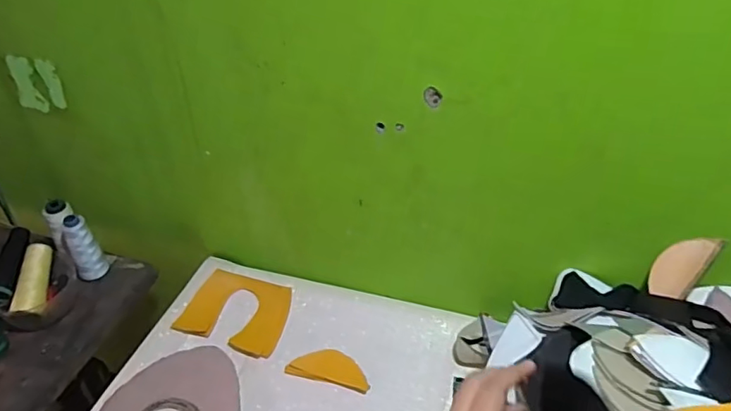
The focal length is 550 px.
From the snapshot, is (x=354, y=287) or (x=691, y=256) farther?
(x=354, y=287)

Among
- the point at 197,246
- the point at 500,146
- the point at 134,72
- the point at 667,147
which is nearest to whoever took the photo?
the point at 667,147

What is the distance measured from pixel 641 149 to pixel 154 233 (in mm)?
729

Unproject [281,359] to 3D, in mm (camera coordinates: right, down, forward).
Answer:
(-115, 210, 753)

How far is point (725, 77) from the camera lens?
0.503 m

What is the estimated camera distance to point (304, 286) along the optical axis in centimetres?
83.6

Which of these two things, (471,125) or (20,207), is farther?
(20,207)

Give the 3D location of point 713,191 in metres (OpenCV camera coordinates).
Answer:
(0.356, -0.014, 0.574)

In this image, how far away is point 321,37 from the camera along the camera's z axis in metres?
0.612

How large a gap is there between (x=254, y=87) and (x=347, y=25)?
0.153m

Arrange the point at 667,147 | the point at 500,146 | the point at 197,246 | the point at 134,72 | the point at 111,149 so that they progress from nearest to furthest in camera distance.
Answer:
the point at 667,147
the point at 500,146
the point at 134,72
the point at 111,149
the point at 197,246

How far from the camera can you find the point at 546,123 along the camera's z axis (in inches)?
23.48

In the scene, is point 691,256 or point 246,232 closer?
point 691,256

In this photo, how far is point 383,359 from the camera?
741 millimetres

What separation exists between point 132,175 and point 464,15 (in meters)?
0.559

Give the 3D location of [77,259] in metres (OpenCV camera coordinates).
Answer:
(-0.443, 0.083, 0.844)

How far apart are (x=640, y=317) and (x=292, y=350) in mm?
437

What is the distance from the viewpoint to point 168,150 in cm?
78.8

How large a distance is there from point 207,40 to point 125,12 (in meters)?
0.119

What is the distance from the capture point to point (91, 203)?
0.877 metres

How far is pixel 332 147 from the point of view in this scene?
703 mm

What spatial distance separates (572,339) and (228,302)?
494 mm

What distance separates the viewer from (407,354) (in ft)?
2.442
